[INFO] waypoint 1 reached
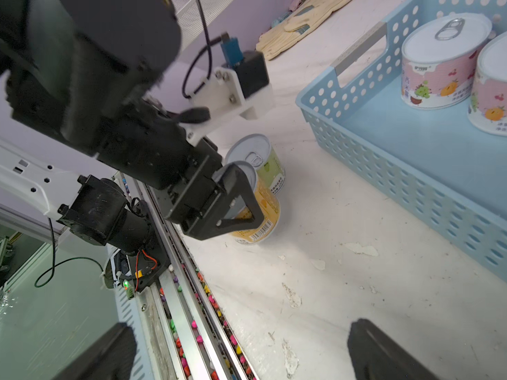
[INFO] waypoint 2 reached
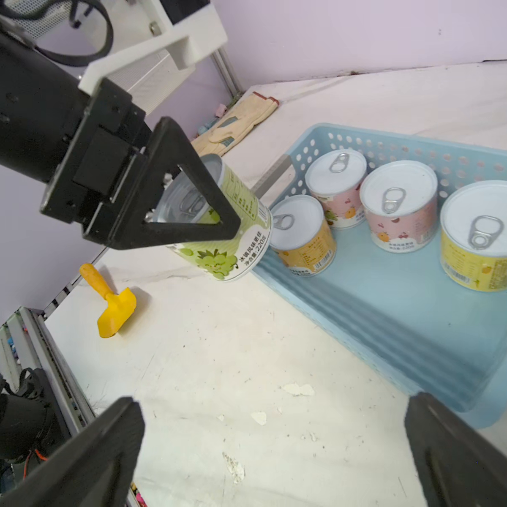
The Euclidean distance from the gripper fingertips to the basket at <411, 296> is 9.7 inches.
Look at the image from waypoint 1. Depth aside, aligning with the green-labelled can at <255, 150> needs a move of 0.8 inches to the right and 0.1 inches up.
